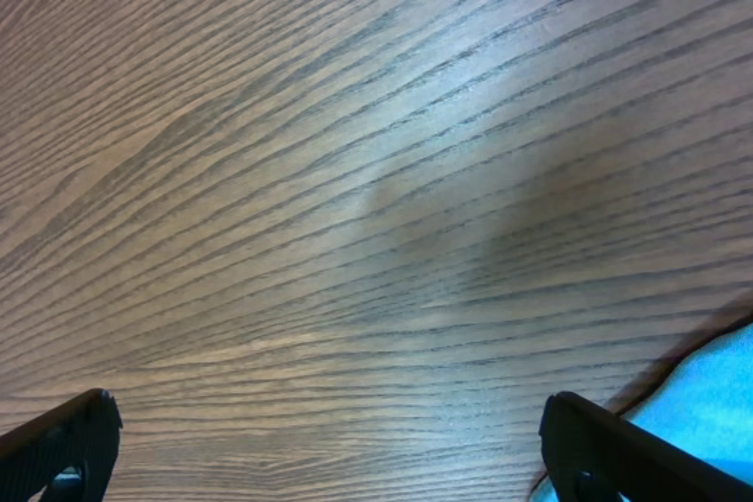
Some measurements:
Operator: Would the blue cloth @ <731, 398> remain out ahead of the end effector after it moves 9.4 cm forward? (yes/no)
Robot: No
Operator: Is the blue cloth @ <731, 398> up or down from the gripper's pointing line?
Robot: Down
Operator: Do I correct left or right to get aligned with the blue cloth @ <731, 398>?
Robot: right
